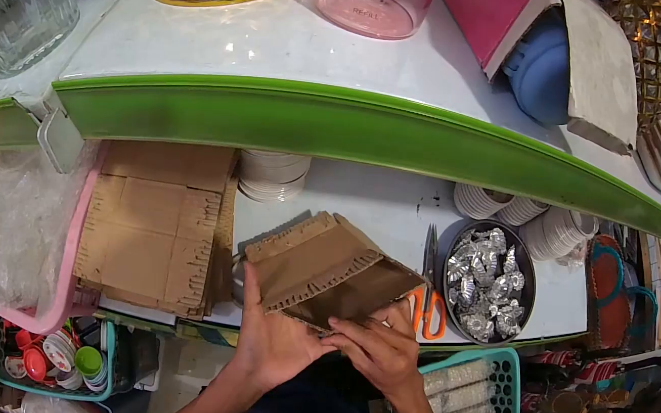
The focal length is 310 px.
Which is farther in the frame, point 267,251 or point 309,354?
point 267,251

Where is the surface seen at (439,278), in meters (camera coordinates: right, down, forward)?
(0.178, 0.114, 0.471)

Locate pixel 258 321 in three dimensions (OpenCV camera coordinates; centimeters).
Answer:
(-7.0, 11.6, 29.0)

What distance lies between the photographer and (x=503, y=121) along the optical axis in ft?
0.46

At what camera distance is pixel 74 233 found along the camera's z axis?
0.26 meters

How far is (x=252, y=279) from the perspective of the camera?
29.8 cm

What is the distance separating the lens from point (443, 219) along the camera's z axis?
52.5 cm

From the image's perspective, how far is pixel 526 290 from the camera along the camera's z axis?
0.49 m

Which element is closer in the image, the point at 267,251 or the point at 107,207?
the point at 107,207

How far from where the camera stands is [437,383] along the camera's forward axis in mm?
554

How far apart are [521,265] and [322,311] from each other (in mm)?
413

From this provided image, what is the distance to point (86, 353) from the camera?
1.726 ft

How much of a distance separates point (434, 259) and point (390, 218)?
0.337 ft

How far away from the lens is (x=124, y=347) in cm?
63.6

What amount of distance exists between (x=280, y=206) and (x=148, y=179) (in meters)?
0.22

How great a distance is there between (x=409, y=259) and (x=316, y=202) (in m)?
0.18

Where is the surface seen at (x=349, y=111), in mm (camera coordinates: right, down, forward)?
(9, -39, 125)

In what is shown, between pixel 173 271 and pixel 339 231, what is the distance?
207mm

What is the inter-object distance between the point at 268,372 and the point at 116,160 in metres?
0.30

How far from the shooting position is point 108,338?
1.755 ft
